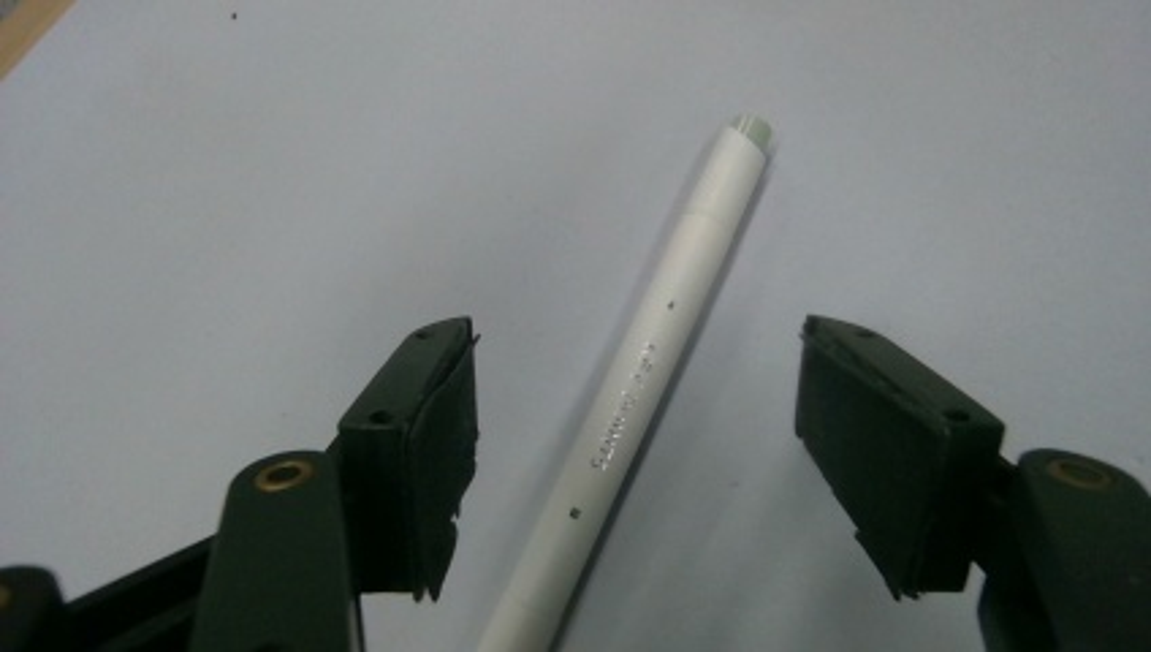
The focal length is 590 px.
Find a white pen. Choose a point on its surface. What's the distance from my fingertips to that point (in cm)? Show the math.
Where the fingertips would meet: pixel (629, 359), depth ~ 11.2 cm
White pen: pixel (639, 395), depth ~ 12.4 cm
Ahead = object depth - fingertip depth = 12.4 - 11.2 = 1.2 cm
Right of the fingertips ~ 0.3 cm
Down from the fingertips ~ 0.8 cm
Total distance = sqrt(ahead**2 + right**2 + down**2) = sqrt(1.2**2 + 0.3**2 + 0.8**2) = 1.5 cm
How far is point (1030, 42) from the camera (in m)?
0.136
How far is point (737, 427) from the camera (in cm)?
12.7
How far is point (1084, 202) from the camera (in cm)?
12.2
